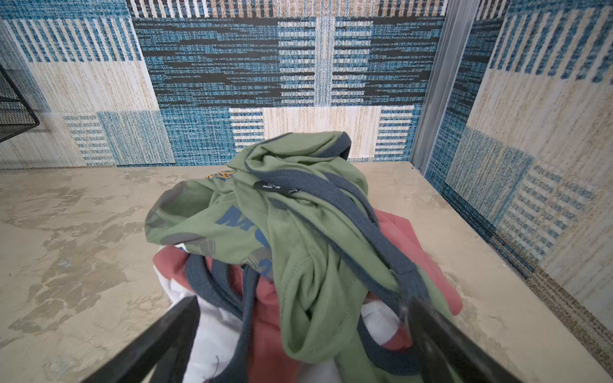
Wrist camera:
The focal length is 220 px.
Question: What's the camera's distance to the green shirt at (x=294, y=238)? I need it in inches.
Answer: Roughly 6.3 in.

